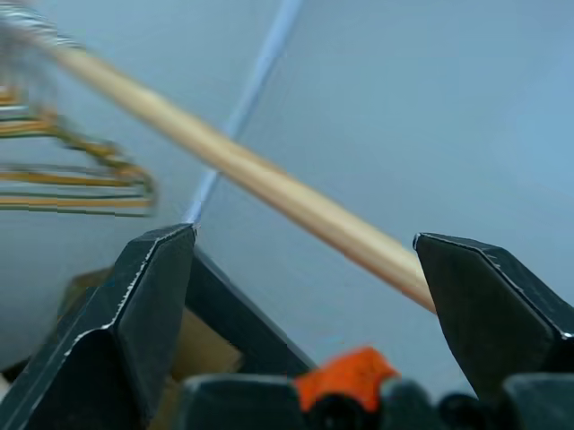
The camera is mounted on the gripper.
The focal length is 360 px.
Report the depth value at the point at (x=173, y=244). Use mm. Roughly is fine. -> 83 mm
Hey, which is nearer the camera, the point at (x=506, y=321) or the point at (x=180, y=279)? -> the point at (x=506, y=321)
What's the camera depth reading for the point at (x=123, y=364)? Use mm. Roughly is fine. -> 60 mm
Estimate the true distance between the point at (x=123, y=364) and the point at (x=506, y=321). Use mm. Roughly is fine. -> 70 mm
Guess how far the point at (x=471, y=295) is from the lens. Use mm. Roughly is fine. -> 77 mm
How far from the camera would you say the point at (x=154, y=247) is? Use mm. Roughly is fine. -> 76 mm
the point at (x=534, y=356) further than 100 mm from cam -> nope
